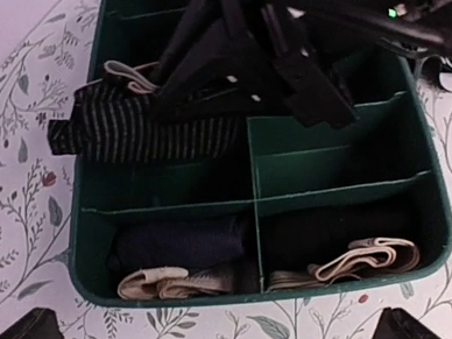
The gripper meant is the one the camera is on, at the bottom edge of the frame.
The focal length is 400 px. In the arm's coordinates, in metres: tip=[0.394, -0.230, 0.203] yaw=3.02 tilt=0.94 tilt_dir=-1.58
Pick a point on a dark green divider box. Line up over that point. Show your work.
Dark green divider box: pixel (294, 168)
Going straight down, the gripper lands at: (259, 330)
Error right in the picture ≈ 0.034 m
Error up in the picture ≈ 0.129 m
Picture right, in the arm's axes = (cos(yaw), sin(yaw)) = (cos(3.02), sin(3.02)) = (-0.993, 0.121)
Picture up, in the arm's axes = (-sin(yaw), cos(yaw)) = (-0.121, -0.993)
Move = error right × picture right + error up × picture up = 0.034 × (-0.993, 0.121) + 0.129 × (-0.121, -0.993) = (-0.049, -0.124) m
Goal = tip + move = (0.394, -0.230) + (-0.049, -0.124) = (0.345, -0.354) m
Length of the move = √((-0.049)² + (-0.124)²) = 0.133 m
Already lined up (within 0.02 m)? 0.133 ≥ 0.02, so no
